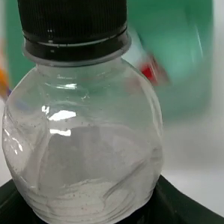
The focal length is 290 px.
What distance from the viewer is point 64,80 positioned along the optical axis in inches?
3.33

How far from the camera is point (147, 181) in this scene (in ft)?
0.319

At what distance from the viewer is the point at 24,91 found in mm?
91

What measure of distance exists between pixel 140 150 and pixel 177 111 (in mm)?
390

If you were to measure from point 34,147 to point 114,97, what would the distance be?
0.092 feet

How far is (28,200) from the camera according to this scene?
3.73 inches

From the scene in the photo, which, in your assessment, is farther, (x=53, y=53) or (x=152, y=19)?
(x=152, y=19)

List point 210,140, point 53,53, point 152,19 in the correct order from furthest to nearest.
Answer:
point 152,19 → point 210,140 → point 53,53

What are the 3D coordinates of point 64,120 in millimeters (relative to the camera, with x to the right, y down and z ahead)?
(-14, 3, 84)

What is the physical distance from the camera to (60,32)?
0.078m

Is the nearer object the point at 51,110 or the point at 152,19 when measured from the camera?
the point at 51,110

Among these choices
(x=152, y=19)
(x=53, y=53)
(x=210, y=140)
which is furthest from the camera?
(x=152, y=19)

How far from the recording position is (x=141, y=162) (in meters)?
0.092

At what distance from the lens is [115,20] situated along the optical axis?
0.268 ft

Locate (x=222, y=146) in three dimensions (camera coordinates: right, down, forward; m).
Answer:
(0.165, 0.052, 0.441)

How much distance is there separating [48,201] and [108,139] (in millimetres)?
26

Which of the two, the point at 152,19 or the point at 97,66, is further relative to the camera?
the point at 152,19

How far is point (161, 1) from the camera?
47.3 centimetres

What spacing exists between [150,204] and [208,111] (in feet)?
1.198

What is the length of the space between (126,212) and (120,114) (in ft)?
0.105

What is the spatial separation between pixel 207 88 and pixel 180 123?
0.067 m

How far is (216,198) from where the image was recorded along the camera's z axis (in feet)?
1.425

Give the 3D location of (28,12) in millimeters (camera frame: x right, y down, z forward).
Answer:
(-22, -26, 80)
